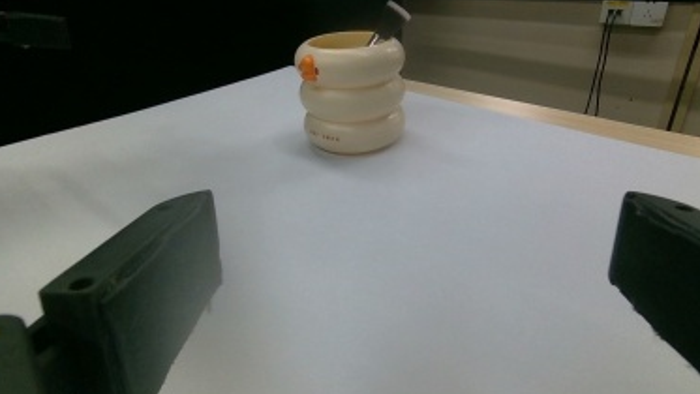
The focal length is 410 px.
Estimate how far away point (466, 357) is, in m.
0.195
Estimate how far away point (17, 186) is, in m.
0.374
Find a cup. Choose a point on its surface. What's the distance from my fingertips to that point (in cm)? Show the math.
Where the fingertips would meet: at (409, 201), depth: about 11.2 cm
Cup: at (353, 83), depth: about 35.0 cm
Forward = object depth - fingertip depth = 35.0 - 11.2 = 23.8 cm
Right of the fingertips: about -2.9 cm
Down from the fingertips: about -8.7 cm
Distance = sqrt(forward^2 + right^2 + down^2) = sqrt(23.8^2 + (-2.9)^2 + (-8.7)^2) = 25.5 cm
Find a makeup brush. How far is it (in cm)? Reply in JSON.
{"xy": [395, 15], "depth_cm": 36.2}
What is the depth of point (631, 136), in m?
0.439
